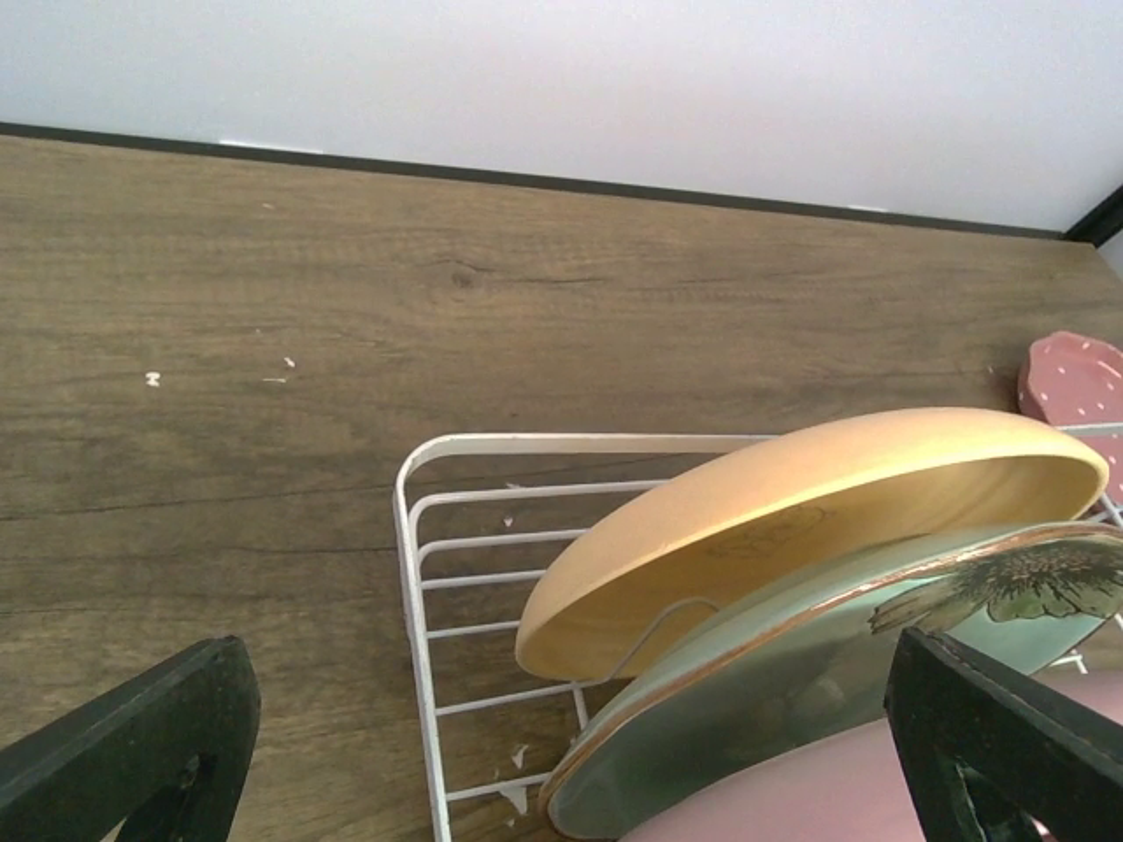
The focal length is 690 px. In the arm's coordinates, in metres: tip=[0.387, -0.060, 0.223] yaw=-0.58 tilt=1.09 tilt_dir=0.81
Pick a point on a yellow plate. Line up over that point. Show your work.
Yellow plate: at (793, 500)
Going straight down, the gripper lands at: (397, 831)
Offset right in the picture ≈ 0.060 m
Offset up in the picture ≈ 0.050 m
Picture right, in the arm's axes = (cos(yaw), sin(yaw)) = (cos(-0.58), sin(-0.58)) = (0.836, -0.548)
Picture up, in the arm's axes = (-sin(yaw), cos(yaw)) = (0.548, 0.836)
Move = offset right * picture right + offset up * picture up = 0.060 * (0.836, -0.548) + 0.050 * (0.548, 0.836) = (0.078, 0.009) m
New position = tip + move = (0.387, -0.060) + (0.078, 0.009) = (0.465, -0.051) m
Distance to move = sqrt(0.078^2 + 0.009^2) = 0.079 m
Already lined up (within 0.02 m)? 0.079 >= 0.02, so no
